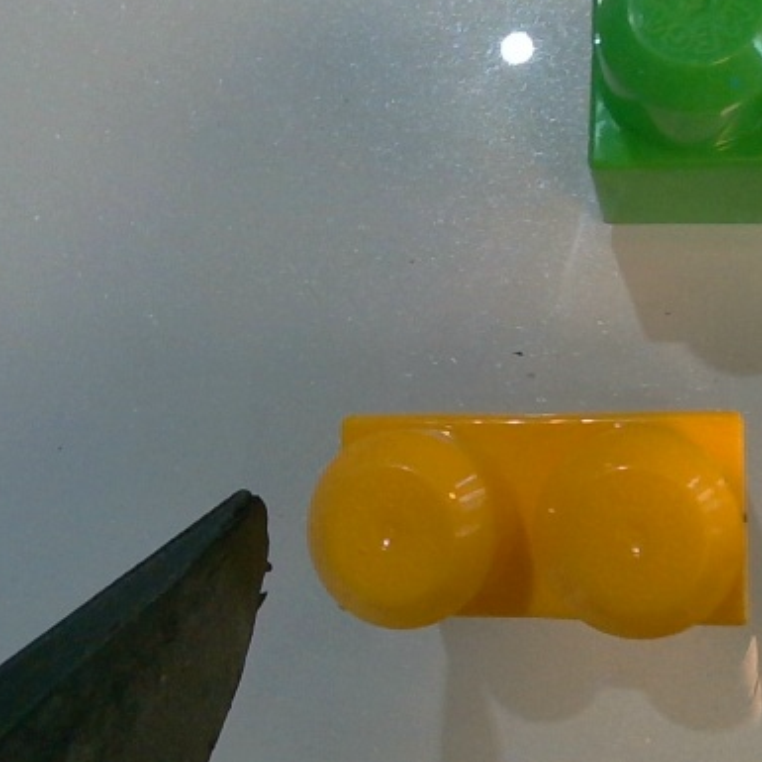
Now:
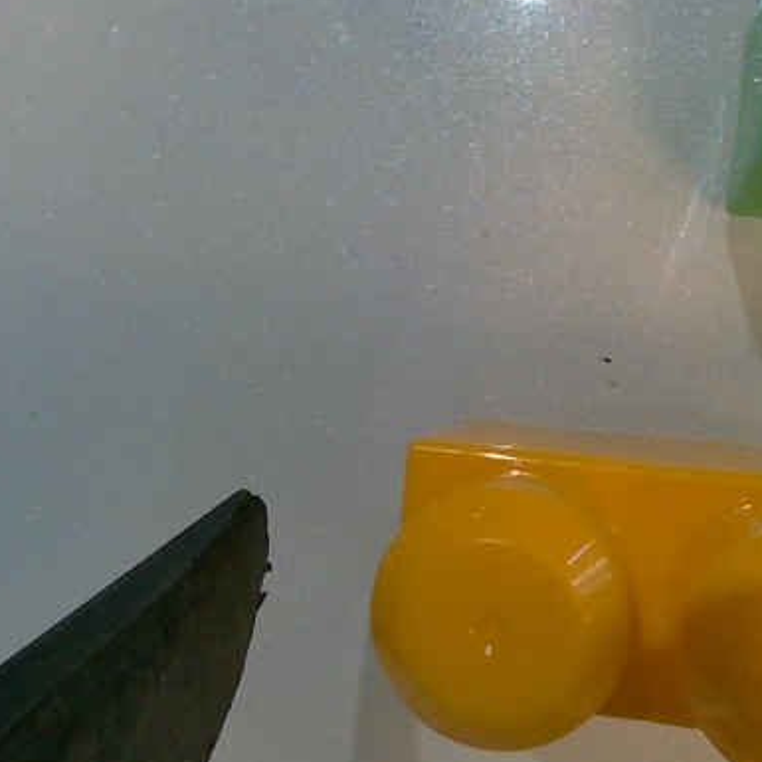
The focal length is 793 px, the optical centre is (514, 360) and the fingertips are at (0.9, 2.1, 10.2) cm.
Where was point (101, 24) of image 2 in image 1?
[97, 129]
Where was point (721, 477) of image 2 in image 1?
[581, 419]
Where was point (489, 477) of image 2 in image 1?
[394, 430]
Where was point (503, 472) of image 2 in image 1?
[411, 429]
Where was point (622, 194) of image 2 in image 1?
[525, 220]
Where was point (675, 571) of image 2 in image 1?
[545, 489]
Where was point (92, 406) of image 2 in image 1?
[110, 439]
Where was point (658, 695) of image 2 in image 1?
[538, 590]
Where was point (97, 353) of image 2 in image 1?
[111, 394]
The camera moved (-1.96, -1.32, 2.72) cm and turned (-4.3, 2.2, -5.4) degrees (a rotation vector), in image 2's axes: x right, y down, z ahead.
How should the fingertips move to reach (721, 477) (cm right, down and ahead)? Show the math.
In image 1: (581, 419)
Lens distortion: small
Corrected for the turn = (581, 419) rotated by (4.3, -2.2, 5.4) degrees = (547, 364)
Parallax in x = 547 - 721 = -174 px
Pixels from centre = 547 - 514 = 33 px
Depth = (focal length · move right - pixels from centre · move ahead) / parallax = (793 · (-1.96) - 33 · 2.72) / (-174) = (-1554.28 - 89.76) / (-174) = -1644.04 / (-174) = 9.4 cm
Right of the camera = (x - centre x) · depth / focal length = (721 - 514) · 9.4 / 793 = 2.5 cm
Down from the camera = (y - centre y) · depth / focal length = (477 - 360) · 9.4 / 793 = 1.4 cm
From the fingertips = (right, down, depth) - fingertips = (2.5, 1.4, 9.4) - (0.9, 2.1, 10.2) = (1.6, -0.7, -0.8) cm
Between the fingers? maybe
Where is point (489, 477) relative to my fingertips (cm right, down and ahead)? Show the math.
In image 1: (394, 430)
Lens distortion: small
Corrected for the turn = (394, 430) rotated by (4.3, -2.2, 5.4) degrees = (360, 358)
Parallax in x = 360 - 489 = -129 px
Pixels from centre = 360 - 514 = -154 px
Depth = (focal length · move right - pixels from centre · move ahead) / parallax = (793 · (-1.96) - (-154) · 2.72) / (-129) = (-1554.28 - (-418.88)) / (-129) = -1135.4 / (-129) = 8.8 cm
Right of the camera = (x - centre x) · depth / focal length = (489 - 514) · 8.8 / 793 = -0.3 cm
Down from the camera = (y - centre y) · depth / focal length = (477 - 360) · 8.8 / 793 = 1.3 cm
From the fingertips = (right, down, depth) - fingertips = (-0.3, 1.3, 8.8) - (0.9, 2.1, 10.2) = (-1.2, -0.8, -1.4) cm
Between the fingers? maybe
